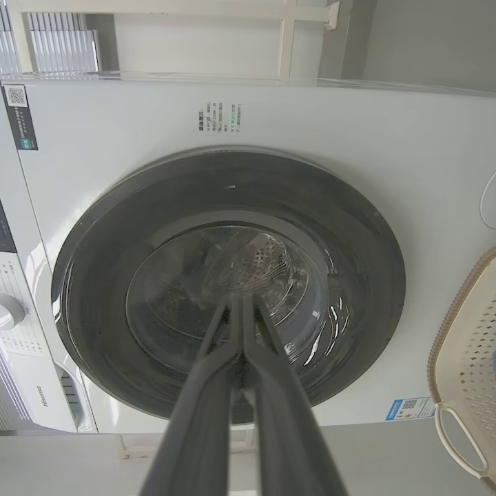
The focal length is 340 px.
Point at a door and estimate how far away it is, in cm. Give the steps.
Pixel: (357, 227)
Endpoints: (50, 296), (403, 265)
Apparent span = √((403 − 50)² + (296 − 265)²) = 354 px
Real span ≈ 45.6 cm
Distance from the camera = focal length × real span / apparent span = 340 × 45.6 / 354 = 43.8 cm
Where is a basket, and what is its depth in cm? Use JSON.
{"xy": [454, 359], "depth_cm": 53.2}
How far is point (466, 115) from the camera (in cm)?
39.0
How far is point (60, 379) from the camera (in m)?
0.58
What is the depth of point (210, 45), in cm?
116.2
